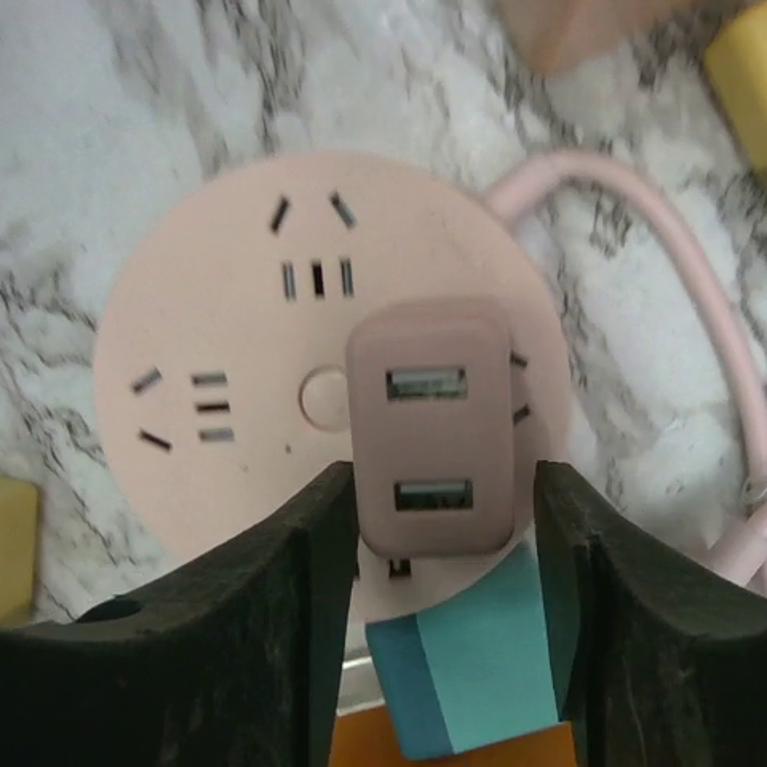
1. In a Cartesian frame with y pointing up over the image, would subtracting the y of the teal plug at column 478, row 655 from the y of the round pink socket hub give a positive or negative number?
positive
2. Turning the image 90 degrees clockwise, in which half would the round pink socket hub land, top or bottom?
top
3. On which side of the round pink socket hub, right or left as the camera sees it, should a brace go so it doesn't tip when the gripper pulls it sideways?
right
